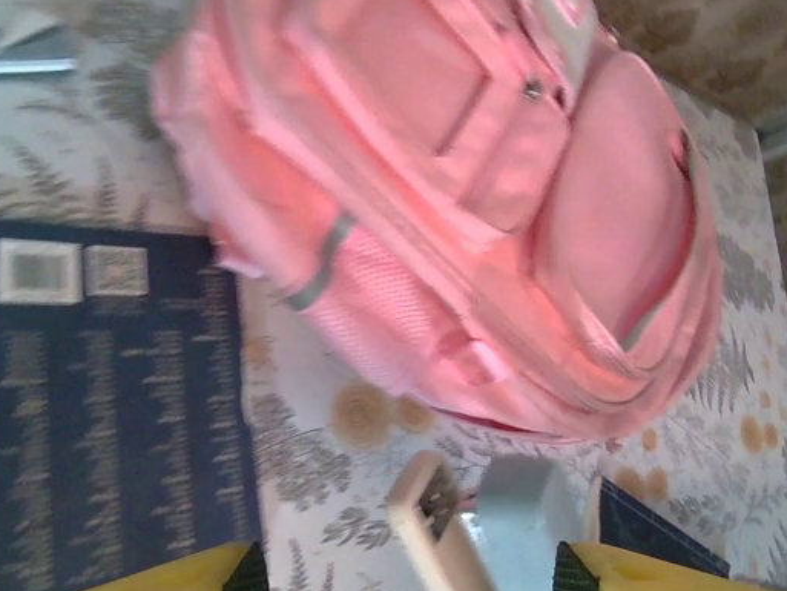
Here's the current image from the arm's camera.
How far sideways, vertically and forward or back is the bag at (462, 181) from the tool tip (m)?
0.028 m right, 0.018 m up, 0.240 m forward.

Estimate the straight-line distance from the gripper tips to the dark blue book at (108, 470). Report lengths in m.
0.233 m.

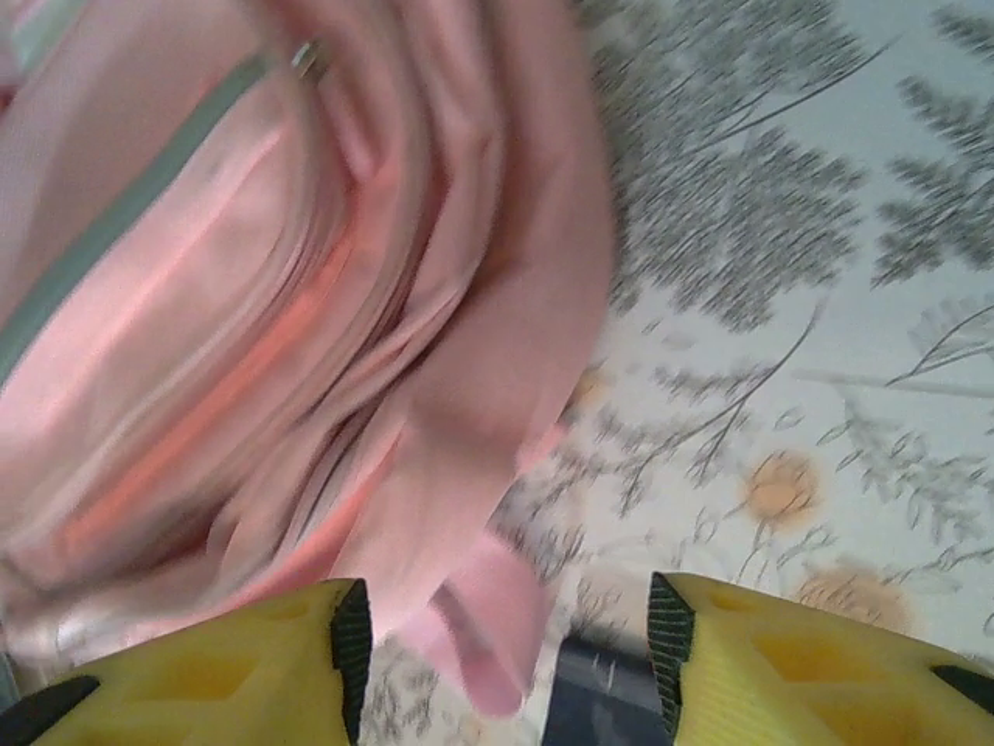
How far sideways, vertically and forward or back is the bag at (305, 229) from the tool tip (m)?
0.055 m left, 0.037 m up, 0.100 m forward.

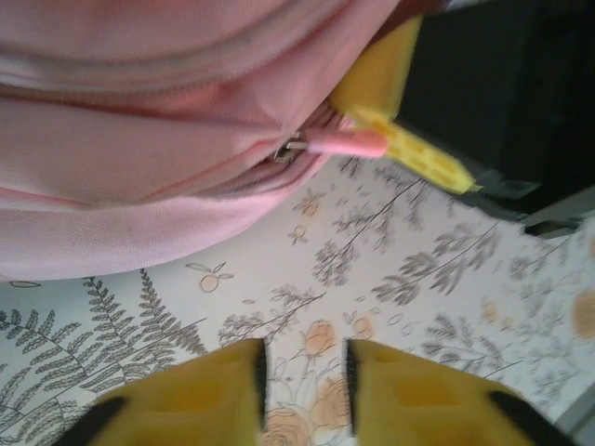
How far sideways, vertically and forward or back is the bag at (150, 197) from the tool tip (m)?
0.042 m left, 0.036 m up, 0.020 m forward.

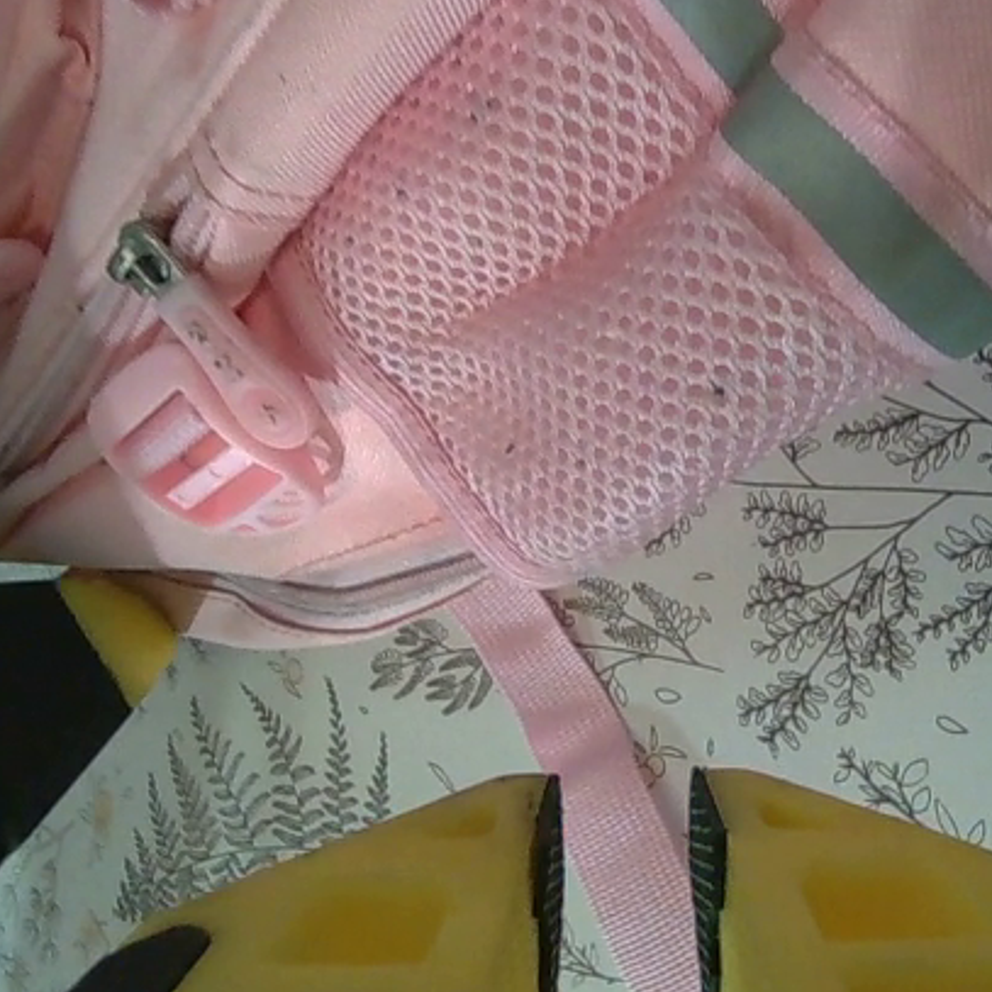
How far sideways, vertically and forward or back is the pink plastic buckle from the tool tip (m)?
0.068 m left, 0.006 m up, 0.068 m forward.

